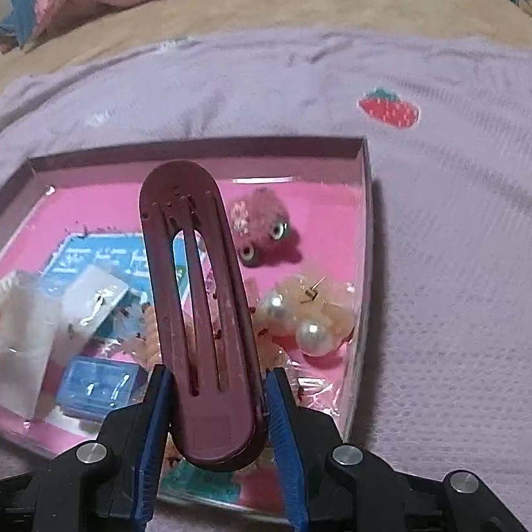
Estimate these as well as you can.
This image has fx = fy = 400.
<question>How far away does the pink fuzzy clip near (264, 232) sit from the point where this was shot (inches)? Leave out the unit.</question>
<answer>8.7</answer>
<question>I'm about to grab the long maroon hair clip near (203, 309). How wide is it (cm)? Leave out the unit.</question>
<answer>3.0</answer>
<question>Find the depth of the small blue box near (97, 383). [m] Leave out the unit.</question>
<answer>0.178</answer>
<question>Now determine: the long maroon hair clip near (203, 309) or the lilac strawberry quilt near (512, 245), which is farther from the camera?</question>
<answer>lilac strawberry quilt</answer>
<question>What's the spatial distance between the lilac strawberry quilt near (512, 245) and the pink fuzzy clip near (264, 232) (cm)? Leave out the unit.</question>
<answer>15.4</answer>
